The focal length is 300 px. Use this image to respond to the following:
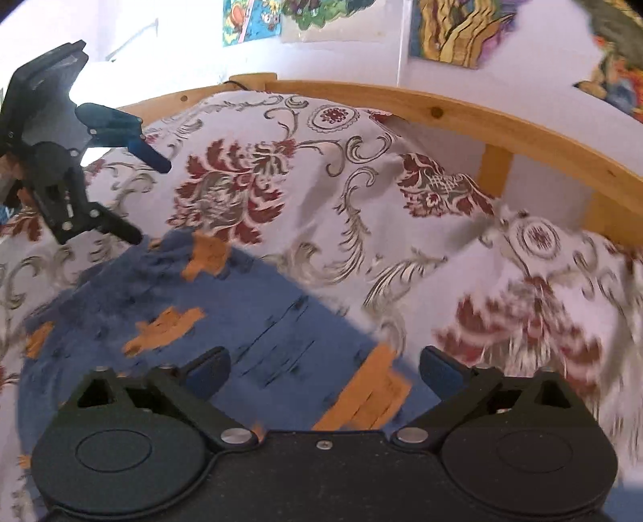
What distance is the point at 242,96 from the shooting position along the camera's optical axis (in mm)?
436

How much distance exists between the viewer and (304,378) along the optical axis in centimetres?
22.3

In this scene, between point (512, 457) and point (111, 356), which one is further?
point (111, 356)

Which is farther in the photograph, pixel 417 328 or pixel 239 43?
pixel 239 43

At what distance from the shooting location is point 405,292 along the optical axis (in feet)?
0.88

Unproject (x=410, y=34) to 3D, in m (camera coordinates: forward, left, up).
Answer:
(0.409, -0.159, 0.454)

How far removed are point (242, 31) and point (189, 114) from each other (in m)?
0.45

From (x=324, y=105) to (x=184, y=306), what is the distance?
1.172ft

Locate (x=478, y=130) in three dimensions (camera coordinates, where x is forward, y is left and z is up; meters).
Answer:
(0.391, -0.242, 0.232)

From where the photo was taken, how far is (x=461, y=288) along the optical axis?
0.864 feet

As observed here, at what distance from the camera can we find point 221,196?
0.35m

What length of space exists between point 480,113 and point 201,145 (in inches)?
16.63

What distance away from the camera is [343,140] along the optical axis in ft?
1.27

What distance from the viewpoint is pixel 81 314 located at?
0.25 m

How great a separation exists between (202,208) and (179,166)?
80mm

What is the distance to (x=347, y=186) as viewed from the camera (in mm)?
388

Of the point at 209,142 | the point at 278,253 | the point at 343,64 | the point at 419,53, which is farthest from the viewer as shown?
the point at 343,64

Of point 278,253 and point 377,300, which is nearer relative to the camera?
point 377,300

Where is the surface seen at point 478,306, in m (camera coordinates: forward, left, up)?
(0.248, -0.139, -0.026)

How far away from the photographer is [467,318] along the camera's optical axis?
24.1cm

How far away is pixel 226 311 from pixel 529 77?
56.9cm

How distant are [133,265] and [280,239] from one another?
174 mm

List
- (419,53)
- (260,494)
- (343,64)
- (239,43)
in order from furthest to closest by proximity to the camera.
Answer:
(239,43)
(343,64)
(419,53)
(260,494)
